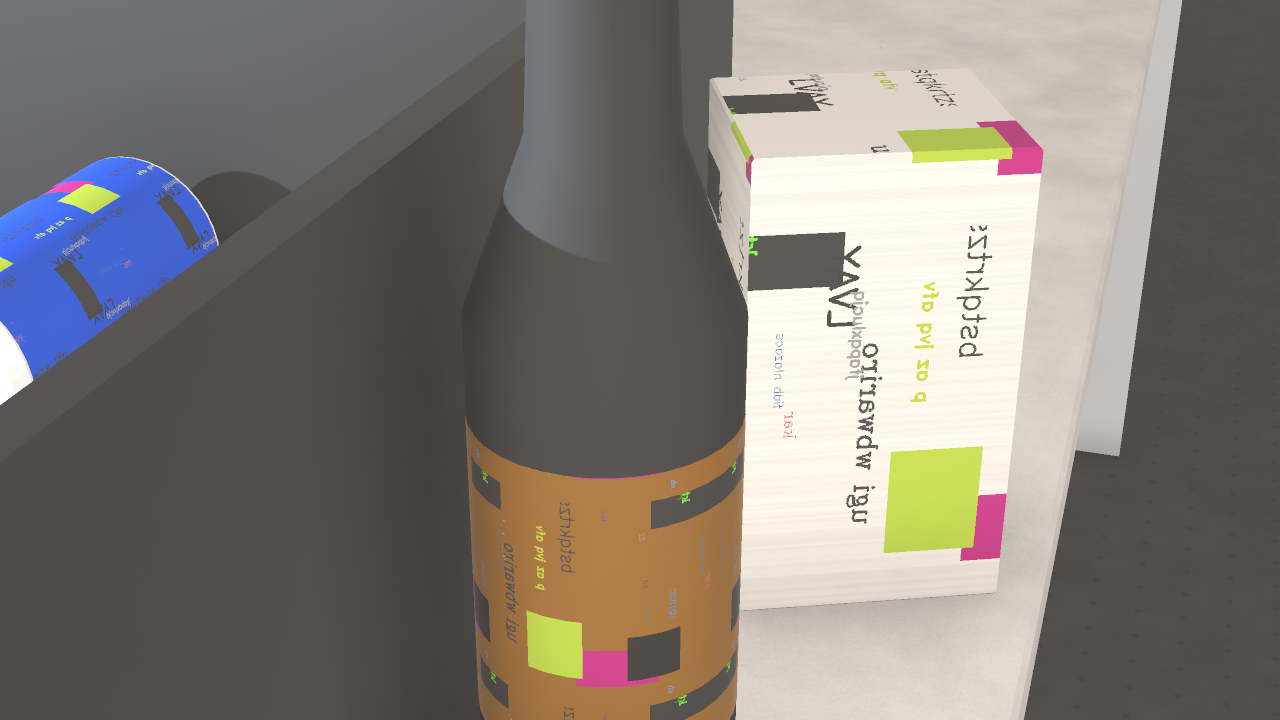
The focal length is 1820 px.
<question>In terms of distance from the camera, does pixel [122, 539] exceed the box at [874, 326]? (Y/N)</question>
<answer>N</answer>
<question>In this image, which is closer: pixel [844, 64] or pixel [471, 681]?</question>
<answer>pixel [471, 681]</answer>
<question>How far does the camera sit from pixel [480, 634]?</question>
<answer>40.5 cm</answer>
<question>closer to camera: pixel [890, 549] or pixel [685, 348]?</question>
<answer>pixel [685, 348]</answer>
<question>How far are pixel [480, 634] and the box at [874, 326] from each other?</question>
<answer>14.6 cm</answer>
